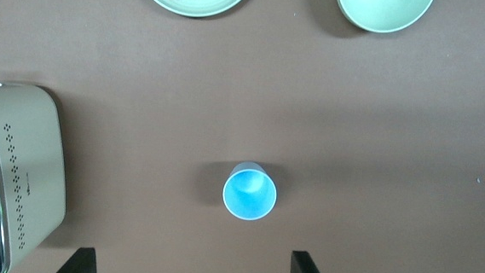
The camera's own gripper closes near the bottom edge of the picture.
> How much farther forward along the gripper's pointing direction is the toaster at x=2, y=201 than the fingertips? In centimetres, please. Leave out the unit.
22.8
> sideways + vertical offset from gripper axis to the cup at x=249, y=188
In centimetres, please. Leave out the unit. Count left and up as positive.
(-6.8, -5.0)
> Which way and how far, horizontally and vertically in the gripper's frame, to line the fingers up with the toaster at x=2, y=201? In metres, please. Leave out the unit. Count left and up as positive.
(+0.245, -0.028)
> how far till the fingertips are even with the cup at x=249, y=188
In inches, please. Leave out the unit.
15.6
